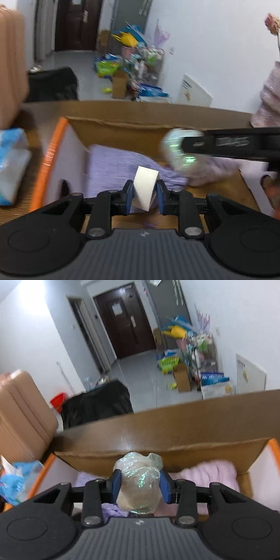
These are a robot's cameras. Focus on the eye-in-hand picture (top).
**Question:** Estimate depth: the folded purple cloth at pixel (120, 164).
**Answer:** 197mm.

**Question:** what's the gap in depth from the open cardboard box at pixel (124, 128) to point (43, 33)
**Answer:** 2189mm.

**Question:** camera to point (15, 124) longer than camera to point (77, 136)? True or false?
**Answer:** True.

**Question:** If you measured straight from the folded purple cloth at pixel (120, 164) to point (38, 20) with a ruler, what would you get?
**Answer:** 3575mm.

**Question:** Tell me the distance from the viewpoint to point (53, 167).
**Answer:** 144mm.

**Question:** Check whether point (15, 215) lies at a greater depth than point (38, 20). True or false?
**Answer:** False.

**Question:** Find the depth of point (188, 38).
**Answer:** 1193mm.

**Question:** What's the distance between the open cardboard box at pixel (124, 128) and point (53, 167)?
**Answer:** 111mm.

